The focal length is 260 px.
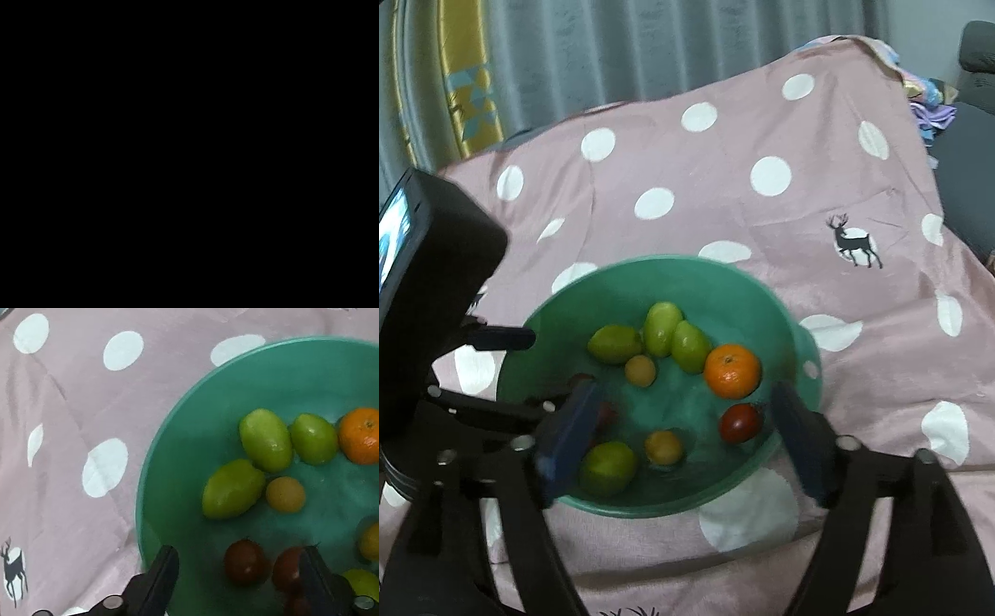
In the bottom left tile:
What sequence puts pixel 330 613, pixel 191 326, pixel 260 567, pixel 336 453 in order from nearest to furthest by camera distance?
pixel 330 613 → pixel 260 567 → pixel 336 453 → pixel 191 326

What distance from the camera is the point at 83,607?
6.96 inches

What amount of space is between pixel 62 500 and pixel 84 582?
0.108 meters

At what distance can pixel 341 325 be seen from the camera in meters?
0.264

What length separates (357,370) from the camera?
152mm

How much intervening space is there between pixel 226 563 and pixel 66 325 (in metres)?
0.427

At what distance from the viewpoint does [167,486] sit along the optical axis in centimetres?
16.1

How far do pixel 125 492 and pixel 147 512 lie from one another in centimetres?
11.8

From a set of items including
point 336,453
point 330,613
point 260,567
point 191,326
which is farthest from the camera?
point 191,326

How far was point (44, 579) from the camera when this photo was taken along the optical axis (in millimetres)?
242

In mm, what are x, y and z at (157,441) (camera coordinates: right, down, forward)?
(-20, -12, 157)

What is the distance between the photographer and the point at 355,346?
0.461ft

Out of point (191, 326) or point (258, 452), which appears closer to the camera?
point (258, 452)

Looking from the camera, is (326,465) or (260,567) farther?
(326,465)

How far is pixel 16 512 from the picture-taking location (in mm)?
326

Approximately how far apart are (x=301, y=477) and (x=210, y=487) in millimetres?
71

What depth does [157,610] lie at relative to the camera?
0.266ft

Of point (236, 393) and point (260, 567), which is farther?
point (236, 393)

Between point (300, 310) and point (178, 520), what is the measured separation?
33.3 centimetres

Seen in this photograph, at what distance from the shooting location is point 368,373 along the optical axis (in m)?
0.146

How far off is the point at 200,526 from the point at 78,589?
0.487ft

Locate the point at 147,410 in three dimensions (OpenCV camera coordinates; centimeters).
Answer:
(-4.9, -5.9, 29.7)

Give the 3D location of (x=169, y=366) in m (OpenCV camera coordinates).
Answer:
(-0.029, -0.123, 0.324)
